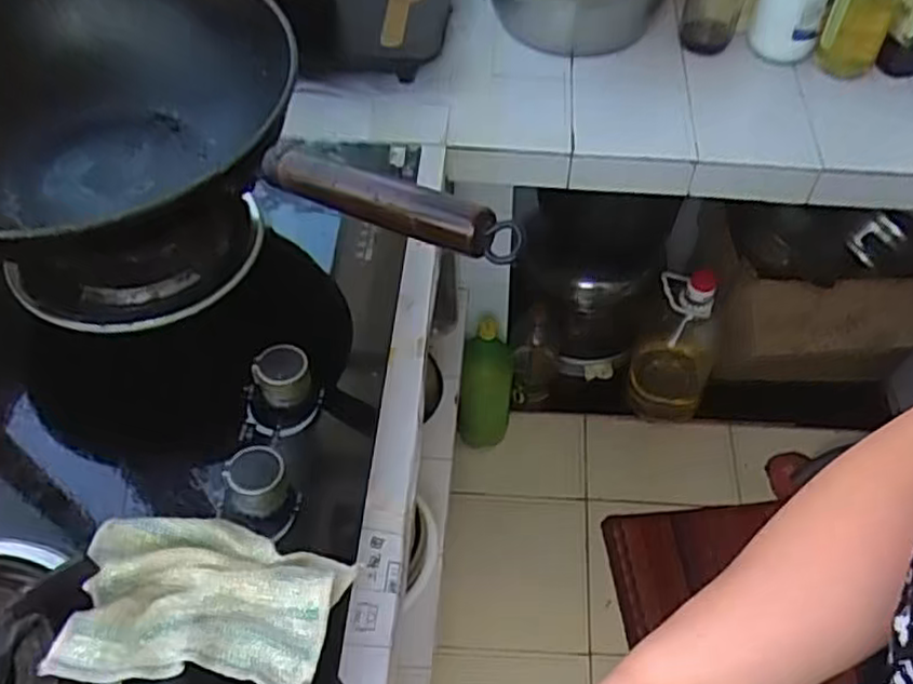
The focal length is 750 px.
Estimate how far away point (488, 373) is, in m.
1.351
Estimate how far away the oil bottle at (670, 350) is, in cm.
145.8
